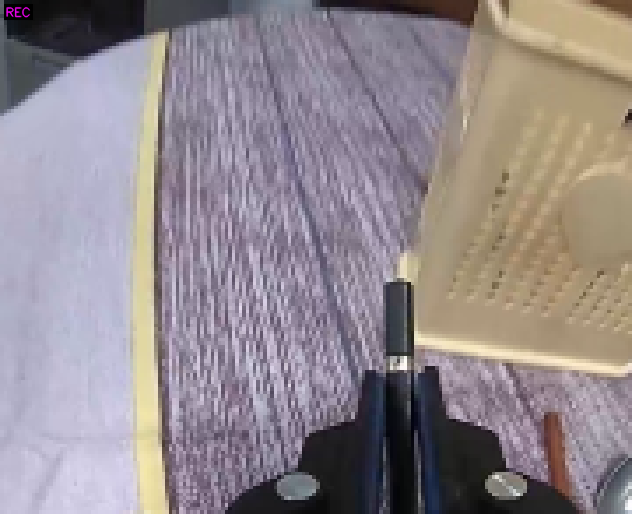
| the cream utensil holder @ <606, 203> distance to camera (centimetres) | 16 |
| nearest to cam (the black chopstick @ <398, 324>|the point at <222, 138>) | black chopstick @ <398, 324> |
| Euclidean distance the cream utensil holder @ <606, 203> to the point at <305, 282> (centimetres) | 15 |
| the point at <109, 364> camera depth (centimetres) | 21 |
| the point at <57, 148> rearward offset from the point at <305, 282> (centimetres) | 4 |
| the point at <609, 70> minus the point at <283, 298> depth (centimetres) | -12 |
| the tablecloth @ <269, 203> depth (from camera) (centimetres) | 29 |
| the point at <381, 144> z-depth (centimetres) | 35 |
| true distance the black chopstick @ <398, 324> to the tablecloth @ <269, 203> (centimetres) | 17 |
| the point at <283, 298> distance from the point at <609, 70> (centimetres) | 17 |
